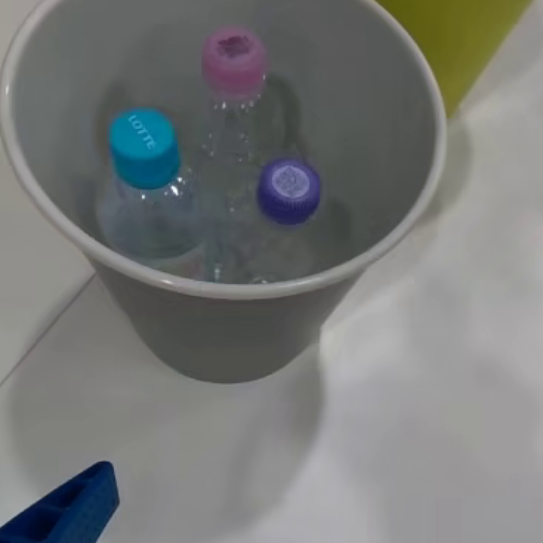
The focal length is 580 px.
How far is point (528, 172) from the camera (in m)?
0.590
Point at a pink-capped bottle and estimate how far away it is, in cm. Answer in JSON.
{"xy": [234, 61], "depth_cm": 29.5}
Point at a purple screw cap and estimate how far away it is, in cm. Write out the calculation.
Position in the image: (290, 191)
Edge pixels: (289, 160), (289, 224)
Apparent span = 224 − 160 = 64 px
Physical span ≈ 3.2 cm
Distance from the camera = focal length × physical span ÷ apparent span = 580 × 3.2 ÷ 64 = 29.0 cm
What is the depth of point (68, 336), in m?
0.442
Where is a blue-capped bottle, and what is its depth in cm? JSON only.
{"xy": [144, 148], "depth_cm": 27.3}
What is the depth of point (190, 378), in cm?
44.7
